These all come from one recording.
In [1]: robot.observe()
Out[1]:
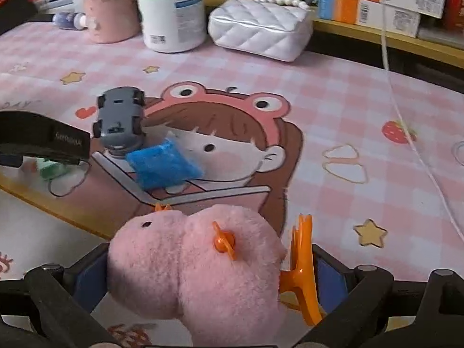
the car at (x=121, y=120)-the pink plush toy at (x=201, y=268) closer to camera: pink plush toy
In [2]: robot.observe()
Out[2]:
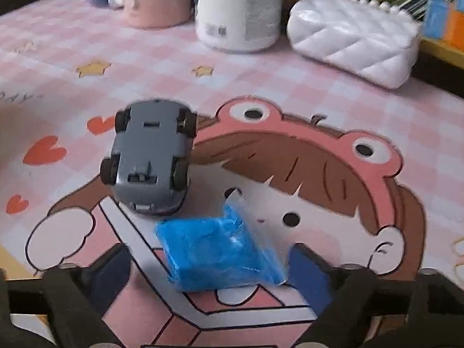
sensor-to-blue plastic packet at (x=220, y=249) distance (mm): 153
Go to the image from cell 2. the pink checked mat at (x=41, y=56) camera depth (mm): 367
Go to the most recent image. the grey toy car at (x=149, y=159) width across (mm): 41
